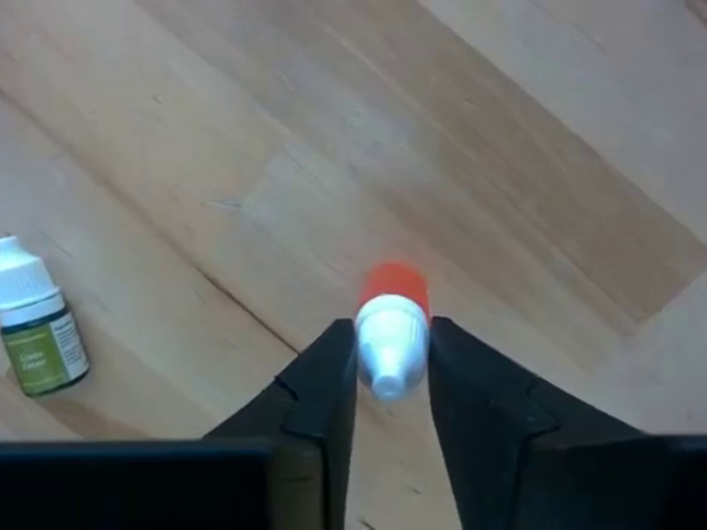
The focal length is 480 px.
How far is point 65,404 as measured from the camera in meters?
0.171

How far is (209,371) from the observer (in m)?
0.155

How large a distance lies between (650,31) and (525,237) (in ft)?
0.174

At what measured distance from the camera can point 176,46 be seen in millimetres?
127

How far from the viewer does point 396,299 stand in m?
0.101

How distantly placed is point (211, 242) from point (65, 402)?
88 millimetres

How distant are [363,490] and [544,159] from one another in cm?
11.7

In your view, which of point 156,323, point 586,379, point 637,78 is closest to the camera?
point 637,78

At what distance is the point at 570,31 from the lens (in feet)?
0.354

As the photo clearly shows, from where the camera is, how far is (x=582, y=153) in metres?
0.115

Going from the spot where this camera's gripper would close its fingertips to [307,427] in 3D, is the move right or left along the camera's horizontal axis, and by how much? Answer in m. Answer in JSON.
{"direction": "left", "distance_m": 0.017}

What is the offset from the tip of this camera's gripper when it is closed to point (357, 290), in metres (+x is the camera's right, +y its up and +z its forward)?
(-0.010, 0.012, 0.027)

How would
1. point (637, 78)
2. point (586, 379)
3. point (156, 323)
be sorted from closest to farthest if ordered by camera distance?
point (637, 78) < point (586, 379) < point (156, 323)

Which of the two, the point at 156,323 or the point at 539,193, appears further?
the point at 156,323

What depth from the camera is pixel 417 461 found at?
15.1 centimetres

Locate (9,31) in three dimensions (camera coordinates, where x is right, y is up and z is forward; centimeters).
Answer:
(-9.7, 6.6, 13.5)

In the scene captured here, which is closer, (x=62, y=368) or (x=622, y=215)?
(x=622, y=215)

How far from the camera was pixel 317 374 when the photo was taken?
0.076 meters

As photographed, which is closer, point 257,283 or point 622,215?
point 622,215

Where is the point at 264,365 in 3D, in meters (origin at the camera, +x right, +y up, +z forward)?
(-0.028, -0.032, 0.150)

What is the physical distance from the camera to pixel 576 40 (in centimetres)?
10.8

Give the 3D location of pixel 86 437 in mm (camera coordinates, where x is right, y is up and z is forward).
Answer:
(-98, -64, 175)

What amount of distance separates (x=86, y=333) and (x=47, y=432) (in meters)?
0.049

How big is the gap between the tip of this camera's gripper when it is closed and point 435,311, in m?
0.029

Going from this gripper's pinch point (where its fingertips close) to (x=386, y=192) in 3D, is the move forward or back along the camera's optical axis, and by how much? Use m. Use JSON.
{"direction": "forward", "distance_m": 0.018}

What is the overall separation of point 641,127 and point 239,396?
0.446ft

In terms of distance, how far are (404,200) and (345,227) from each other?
1.8 cm
